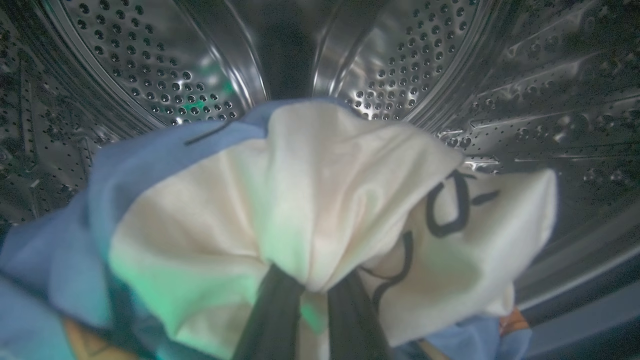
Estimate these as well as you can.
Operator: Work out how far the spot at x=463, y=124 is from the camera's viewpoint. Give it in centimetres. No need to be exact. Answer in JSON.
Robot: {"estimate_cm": 28}
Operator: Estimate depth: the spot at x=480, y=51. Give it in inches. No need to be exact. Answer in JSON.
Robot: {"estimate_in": 9}
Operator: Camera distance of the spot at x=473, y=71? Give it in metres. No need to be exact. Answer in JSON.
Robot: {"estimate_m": 0.25}
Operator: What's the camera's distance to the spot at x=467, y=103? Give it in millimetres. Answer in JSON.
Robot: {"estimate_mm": 270}
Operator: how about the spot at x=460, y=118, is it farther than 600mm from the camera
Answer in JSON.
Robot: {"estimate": false}
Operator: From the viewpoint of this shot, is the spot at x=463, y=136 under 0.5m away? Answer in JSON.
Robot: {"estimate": true}
